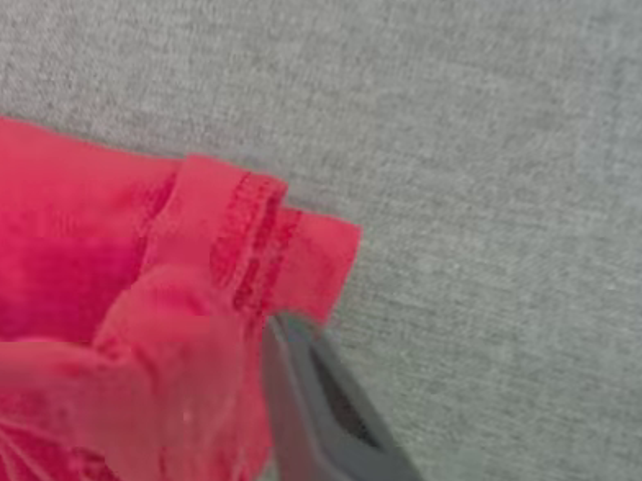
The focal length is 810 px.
camera depth of the point at <598, 80> (centimetres): 19.5
distance camera to the point at <203, 0> (centimetres): 18.7
viewer distance to the point at <0, 316> (centimetres): 15.1
range to the point at <151, 283> (centimetres): 14.2
viewer distance to the point at <97, 256> (centimetres): 15.2
point-to-point distance the point at <130, 92>–the point at <151, 283> (centimetres): 5.8
depth reading for the point at <354, 229> (centimetres): 16.1
